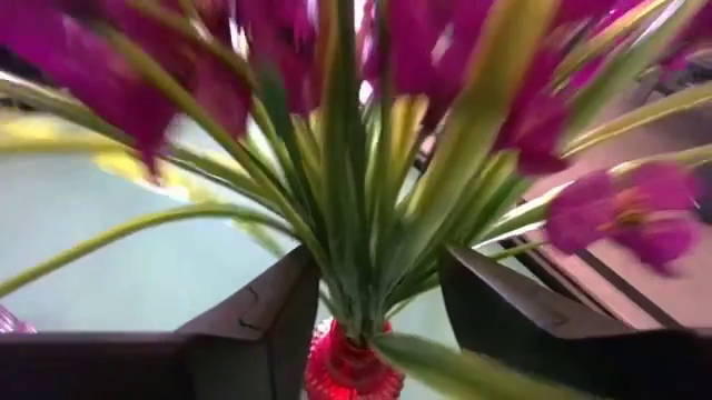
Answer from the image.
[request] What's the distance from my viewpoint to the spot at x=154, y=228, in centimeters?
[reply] 36.0cm.
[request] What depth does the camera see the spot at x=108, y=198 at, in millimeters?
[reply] 382mm.
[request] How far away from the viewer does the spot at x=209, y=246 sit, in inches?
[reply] 13.9in.
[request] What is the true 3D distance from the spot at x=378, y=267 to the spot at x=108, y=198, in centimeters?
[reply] 38.5cm.
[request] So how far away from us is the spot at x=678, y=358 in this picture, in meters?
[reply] 0.038m.
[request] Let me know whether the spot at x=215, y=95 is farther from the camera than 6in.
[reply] No.
